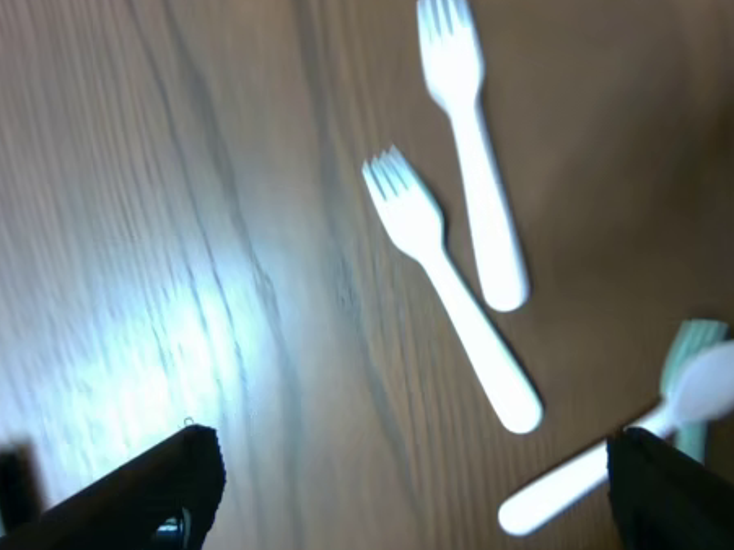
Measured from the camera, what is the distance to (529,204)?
0.873 ft

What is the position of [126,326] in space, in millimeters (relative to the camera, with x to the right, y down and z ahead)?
(-126, 27, 288)

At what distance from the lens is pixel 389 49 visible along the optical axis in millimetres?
265

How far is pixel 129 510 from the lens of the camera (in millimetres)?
73

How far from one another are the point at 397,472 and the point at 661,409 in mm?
143

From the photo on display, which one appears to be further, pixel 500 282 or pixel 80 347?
pixel 80 347

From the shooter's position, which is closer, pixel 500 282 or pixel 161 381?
pixel 500 282

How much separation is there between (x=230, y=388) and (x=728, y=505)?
0.835 ft

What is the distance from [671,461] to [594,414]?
21.6cm

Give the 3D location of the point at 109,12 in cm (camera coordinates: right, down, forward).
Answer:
(-13.0, -13.3, 27.6)

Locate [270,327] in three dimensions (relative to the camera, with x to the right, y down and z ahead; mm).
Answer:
(-49, 28, 282)

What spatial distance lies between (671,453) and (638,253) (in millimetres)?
212

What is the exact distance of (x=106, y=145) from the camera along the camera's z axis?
28.1 centimetres

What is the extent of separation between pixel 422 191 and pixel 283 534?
7.82 inches

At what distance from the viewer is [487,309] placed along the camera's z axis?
10.70 inches

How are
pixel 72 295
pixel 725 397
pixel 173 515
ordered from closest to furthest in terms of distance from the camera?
pixel 173 515 → pixel 725 397 → pixel 72 295

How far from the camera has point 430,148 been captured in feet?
0.878

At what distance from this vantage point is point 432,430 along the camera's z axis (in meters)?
0.279

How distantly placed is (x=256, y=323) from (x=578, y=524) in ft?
0.668

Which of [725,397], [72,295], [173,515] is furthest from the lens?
[72,295]

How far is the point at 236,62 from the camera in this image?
27.2 cm

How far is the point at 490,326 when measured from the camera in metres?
0.271

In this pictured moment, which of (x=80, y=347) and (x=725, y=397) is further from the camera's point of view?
(x=80, y=347)
